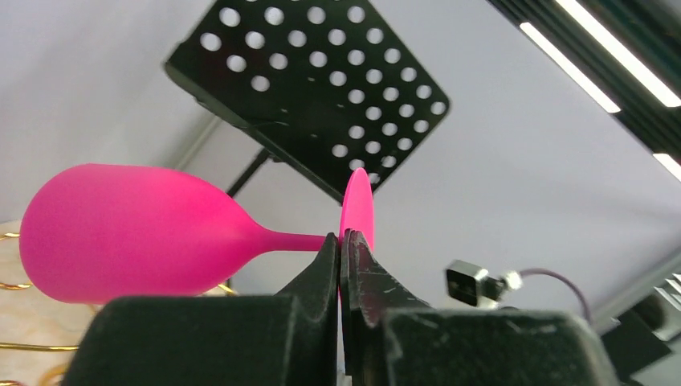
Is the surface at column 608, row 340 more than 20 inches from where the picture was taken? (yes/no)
Yes
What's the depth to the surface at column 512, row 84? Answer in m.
0.778 metres from the camera.
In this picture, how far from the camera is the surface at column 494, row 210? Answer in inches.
Approximately 32.8 inches.
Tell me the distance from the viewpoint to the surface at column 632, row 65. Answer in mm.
Its depth is about 2399 millimetres.
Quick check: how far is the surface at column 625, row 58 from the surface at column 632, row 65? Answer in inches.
Somewhere around 2.6 inches.
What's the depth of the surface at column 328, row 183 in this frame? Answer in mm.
Approximately 622 millimetres.
